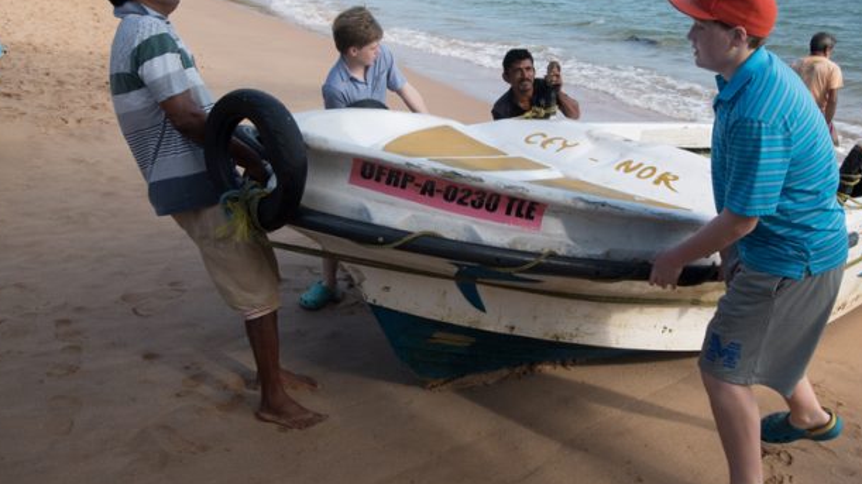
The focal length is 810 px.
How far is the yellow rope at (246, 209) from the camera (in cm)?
307.8
